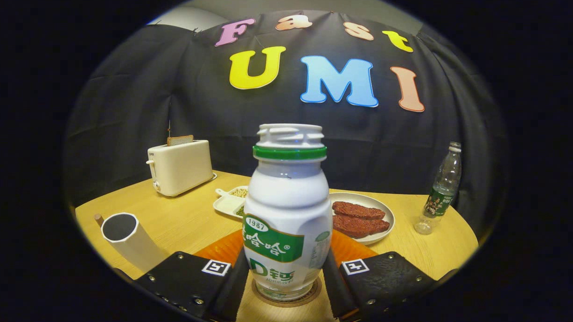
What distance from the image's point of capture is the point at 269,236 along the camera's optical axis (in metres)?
0.072

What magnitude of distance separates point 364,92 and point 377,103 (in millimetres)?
83

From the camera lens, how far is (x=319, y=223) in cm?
7.5

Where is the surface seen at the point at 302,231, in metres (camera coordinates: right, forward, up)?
(0.008, 0.070, -0.042)

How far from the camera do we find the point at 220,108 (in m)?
0.783

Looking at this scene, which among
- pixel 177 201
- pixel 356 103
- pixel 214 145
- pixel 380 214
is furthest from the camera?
pixel 214 145

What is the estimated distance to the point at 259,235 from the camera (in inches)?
2.91

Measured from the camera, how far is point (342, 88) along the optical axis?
0.589 meters

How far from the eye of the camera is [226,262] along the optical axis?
0.066 m

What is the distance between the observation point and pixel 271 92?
0.687m

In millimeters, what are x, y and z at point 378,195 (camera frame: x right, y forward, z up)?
(301, 426, -127)

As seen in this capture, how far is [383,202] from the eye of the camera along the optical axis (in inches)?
14.93

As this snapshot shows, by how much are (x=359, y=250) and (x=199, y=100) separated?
1111 mm

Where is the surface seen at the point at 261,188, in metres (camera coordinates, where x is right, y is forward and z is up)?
(-0.013, 0.077, -0.017)

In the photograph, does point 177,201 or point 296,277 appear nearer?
point 296,277

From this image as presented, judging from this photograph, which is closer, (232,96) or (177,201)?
(177,201)

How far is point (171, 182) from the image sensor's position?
1.195 ft

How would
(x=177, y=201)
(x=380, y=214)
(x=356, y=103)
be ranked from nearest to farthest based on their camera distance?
(x=380, y=214) → (x=177, y=201) → (x=356, y=103)

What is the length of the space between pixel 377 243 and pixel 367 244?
0.80 inches

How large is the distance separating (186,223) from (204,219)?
0.048 m

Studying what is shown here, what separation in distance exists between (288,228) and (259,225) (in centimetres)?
1.6

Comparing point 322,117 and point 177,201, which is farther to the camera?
point 322,117

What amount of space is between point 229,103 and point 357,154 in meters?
0.724
